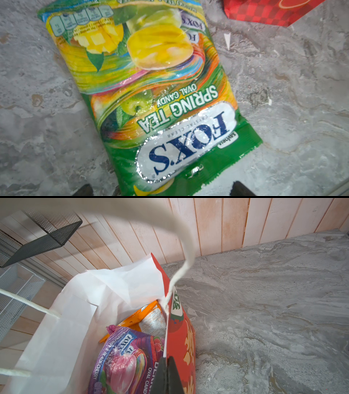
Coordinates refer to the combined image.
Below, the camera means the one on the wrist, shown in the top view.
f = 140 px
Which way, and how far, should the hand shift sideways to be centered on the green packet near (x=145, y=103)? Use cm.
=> Laterally, the green packet near (x=145, y=103) lies away from the gripper tips by 1.1 cm left.
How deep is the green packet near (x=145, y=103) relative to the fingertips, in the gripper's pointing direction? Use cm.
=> The approach-axis offset between the TCP and the green packet near (x=145, y=103) is 3.3 cm.
